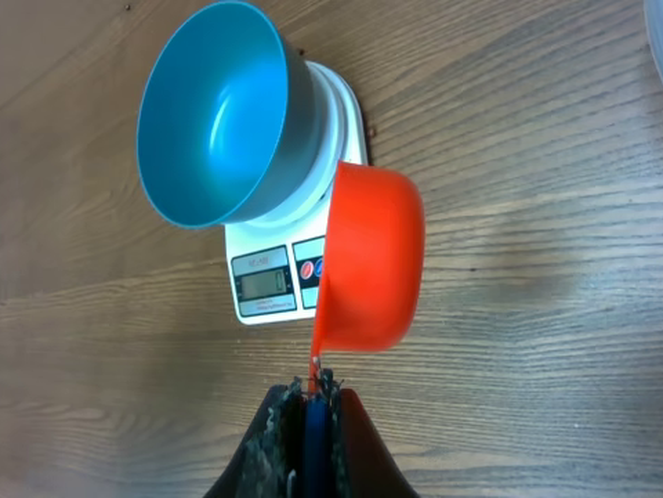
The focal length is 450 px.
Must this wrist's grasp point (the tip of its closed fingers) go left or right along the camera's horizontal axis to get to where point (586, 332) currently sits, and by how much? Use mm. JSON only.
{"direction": "right", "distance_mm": 153}

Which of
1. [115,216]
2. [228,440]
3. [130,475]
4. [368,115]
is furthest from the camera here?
[115,216]

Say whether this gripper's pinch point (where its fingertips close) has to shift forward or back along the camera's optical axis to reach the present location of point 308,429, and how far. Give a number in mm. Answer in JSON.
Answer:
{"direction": "back", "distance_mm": 18}

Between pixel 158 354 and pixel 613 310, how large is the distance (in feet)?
1.438

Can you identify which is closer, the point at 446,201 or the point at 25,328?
the point at 446,201

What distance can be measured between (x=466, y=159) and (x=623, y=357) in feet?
0.512

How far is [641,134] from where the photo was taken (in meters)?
0.258

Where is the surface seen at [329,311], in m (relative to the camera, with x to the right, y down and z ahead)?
(-0.001, 0.017, 0.121)

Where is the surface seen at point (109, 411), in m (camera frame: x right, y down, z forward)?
(-0.273, 0.200, 0.545)

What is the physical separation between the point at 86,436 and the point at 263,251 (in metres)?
0.395

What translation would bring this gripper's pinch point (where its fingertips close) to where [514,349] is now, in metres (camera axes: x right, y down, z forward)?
(0.119, 0.030, 0.194)

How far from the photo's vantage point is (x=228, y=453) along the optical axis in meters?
0.425

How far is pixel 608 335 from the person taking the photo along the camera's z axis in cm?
26.0

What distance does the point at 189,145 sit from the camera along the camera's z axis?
398 millimetres

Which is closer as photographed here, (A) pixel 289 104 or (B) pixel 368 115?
(A) pixel 289 104

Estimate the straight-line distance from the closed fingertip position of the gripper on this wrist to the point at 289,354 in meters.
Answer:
0.306

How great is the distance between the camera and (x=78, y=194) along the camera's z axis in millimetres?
633

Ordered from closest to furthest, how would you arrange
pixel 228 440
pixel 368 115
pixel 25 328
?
pixel 368 115, pixel 228 440, pixel 25 328

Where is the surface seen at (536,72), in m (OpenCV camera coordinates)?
(0.135, -0.116, 0.294)

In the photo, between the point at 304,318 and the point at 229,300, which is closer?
the point at 304,318

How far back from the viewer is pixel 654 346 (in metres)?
0.248

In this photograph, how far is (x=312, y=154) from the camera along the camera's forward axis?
328 mm

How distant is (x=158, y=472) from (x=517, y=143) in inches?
18.83

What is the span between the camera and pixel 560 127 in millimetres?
283

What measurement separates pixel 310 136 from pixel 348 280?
0.212 meters

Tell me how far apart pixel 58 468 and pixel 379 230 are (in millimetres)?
685

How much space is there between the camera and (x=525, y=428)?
28.1cm
